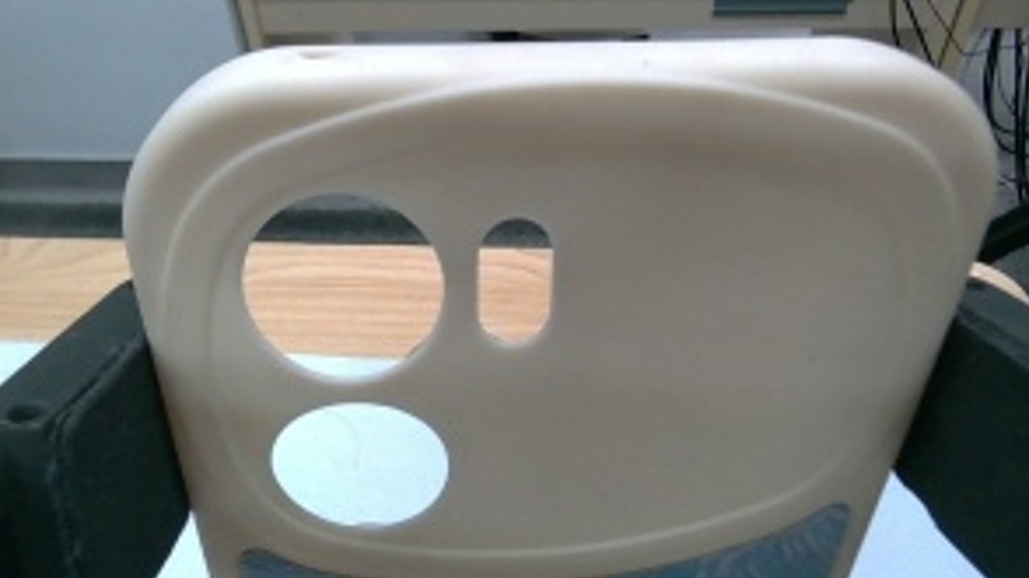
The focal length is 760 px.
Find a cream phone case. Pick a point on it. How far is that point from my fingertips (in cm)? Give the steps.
Where the fingertips would meet: at (537, 291), depth ≈ 11.2 cm
Cream phone case: at (649, 285), depth ≈ 6.9 cm
Forward = object depth − fingertip depth = 6.9 − 11.2 = -4.3 cm
Right of the fingertips ≈ 0.7 cm
Down from the fingertips ≈ -0.3 cm
Distance = √(forward² + right² + down²) = √((-4.3)² + 0.7² + (-0.3)²) = 4.4 cm
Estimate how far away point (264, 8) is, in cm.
134.4
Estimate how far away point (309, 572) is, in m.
0.082
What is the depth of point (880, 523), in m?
0.231
